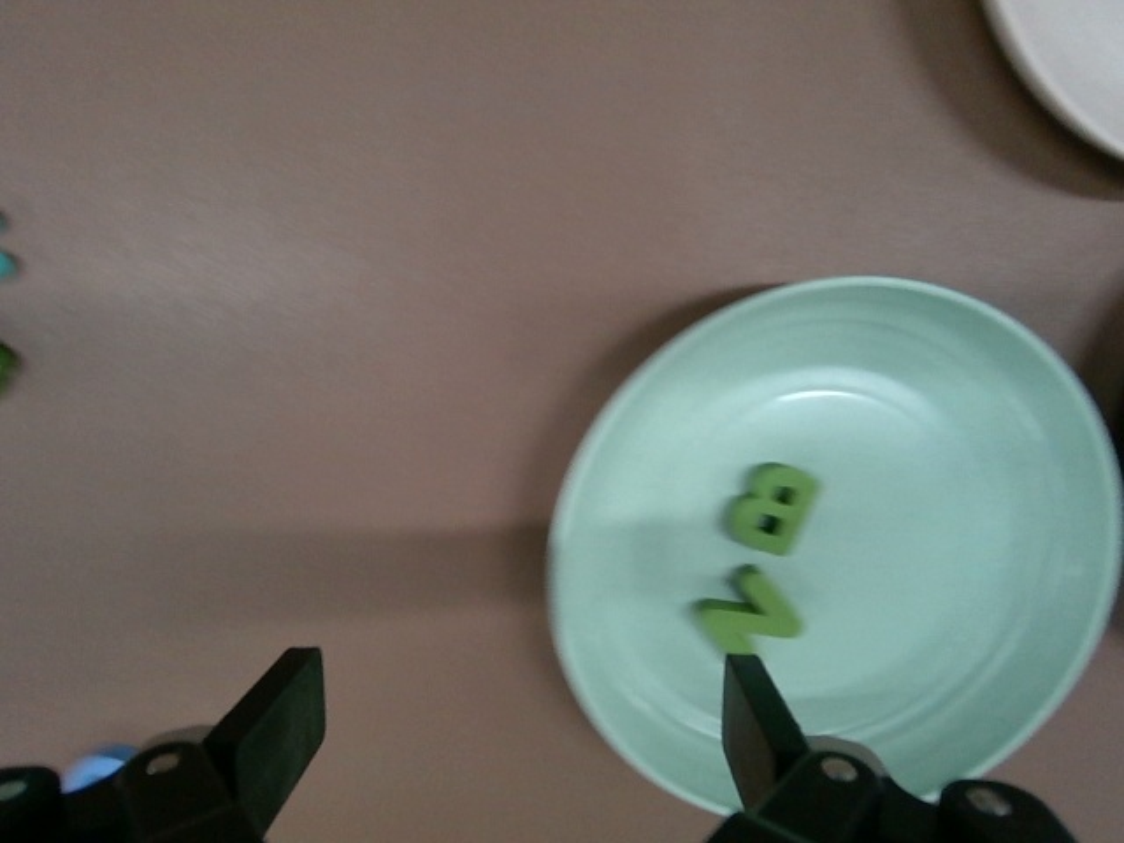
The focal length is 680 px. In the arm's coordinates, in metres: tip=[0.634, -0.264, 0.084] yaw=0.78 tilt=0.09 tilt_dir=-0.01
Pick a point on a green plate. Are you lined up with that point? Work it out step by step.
Green plate: pixel (951, 569)
Going straight down, the gripper lands at: (524, 561)
Gap right in the picture ≈ 0.161 m
Gap up in the picture ≈ -0.008 m
Picture right, in the arm's axes = (cos(yaw), sin(yaw)) = (cos(0.78), sin(0.78)) = (0.711, 0.703)
Picture up, in the arm's axes = (-sin(yaw), cos(yaw)) = (-0.703, 0.711)
Move = gap right × picture right + gap up × picture up = 0.161 × (0.711, 0.703) + (-0.008) × (-0.703, 0.711) = (0.120, 0.107) m
Target = tip + move = (0.634, -0.264) + (0.120, 0.107) = (0.754, -0.157) m
Distance to move = √(0.120² + 0.107²) = 0.161 m
Lined up (within 0.02 m)? 0.161 ≥ 0.02, so no
